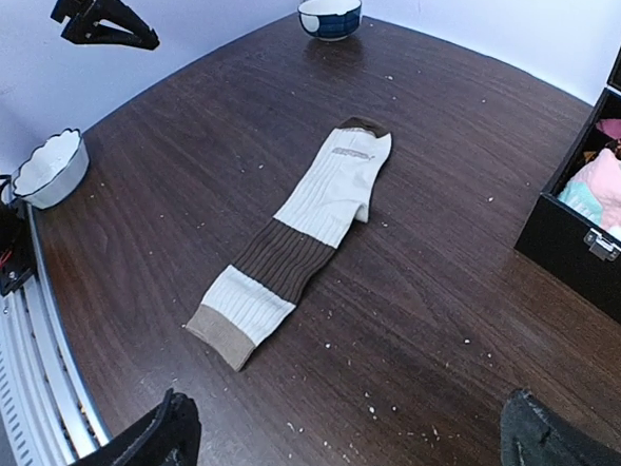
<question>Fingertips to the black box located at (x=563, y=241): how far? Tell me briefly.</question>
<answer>Distance from the fingertips to the black box: 24.3 cm.</answer>
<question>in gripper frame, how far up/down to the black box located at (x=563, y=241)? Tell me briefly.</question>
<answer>You'd move 2.6 cm down.</answer>
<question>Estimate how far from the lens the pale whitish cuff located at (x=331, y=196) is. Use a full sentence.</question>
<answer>The picture puts the pale whitish cuff located at (x=331, y=196) at a depth of 35.1 cm.</answer>
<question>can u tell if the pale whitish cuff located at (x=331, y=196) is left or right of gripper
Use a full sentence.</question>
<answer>Aligning the TCP with the pale whitish cuff located at (x=331, y=196) requires a shift to the left.</answer>
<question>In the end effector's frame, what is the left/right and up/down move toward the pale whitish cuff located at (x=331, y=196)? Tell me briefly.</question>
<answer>You'd move 1.3 cm left and 2.7 cm down.</answer>
